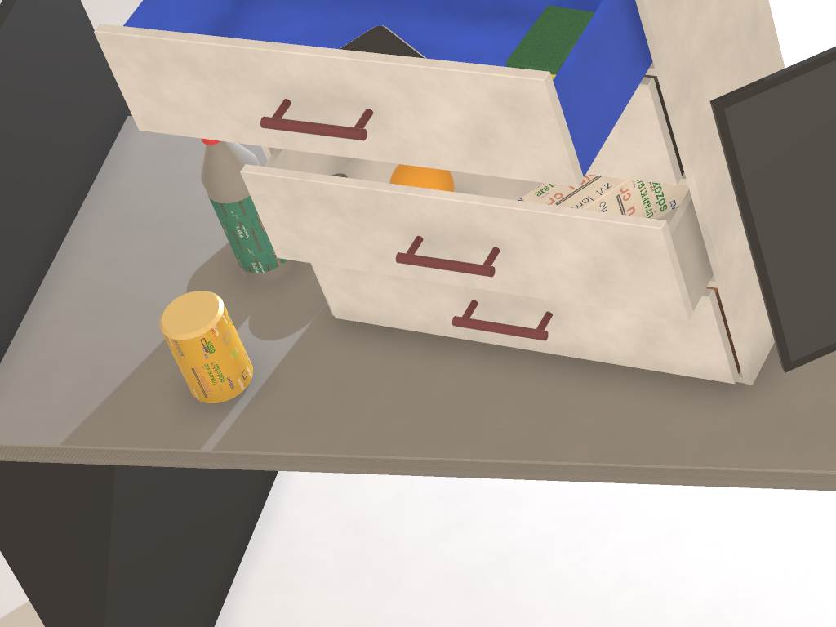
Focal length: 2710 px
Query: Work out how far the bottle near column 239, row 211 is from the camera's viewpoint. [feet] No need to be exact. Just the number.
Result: 10
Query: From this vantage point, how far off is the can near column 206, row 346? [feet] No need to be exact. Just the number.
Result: 10
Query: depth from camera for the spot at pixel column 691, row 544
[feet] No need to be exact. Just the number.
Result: 12
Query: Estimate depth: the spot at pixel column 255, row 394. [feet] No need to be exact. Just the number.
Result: 10
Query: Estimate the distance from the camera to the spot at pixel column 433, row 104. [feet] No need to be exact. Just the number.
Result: 8
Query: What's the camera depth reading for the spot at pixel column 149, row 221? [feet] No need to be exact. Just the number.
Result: 11
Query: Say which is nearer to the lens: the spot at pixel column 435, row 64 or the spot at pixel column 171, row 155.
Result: spot at pixel column 435, row 64
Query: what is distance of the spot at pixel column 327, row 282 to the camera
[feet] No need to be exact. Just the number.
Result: 10
